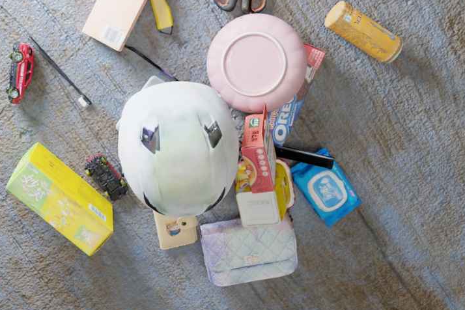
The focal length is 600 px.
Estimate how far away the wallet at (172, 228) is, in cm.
123.5
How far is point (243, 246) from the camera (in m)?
1.196
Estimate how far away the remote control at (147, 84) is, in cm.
119.2
